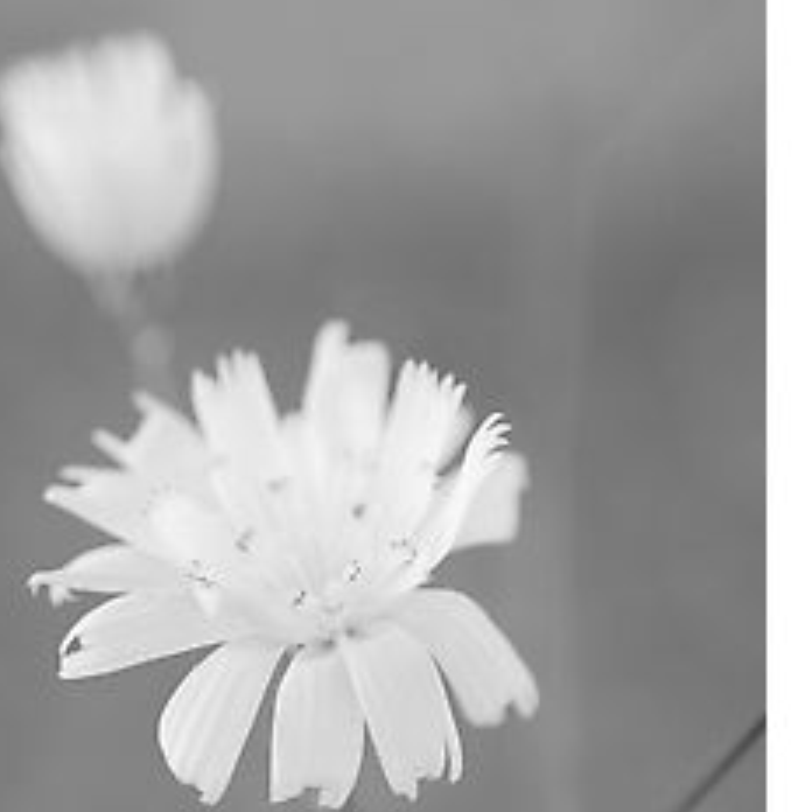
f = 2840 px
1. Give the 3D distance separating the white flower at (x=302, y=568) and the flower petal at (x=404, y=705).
1.3 cm
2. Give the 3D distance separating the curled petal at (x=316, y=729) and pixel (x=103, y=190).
6.5 cm
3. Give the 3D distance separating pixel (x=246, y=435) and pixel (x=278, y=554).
1.2 cm
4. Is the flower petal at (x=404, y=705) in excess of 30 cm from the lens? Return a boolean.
False
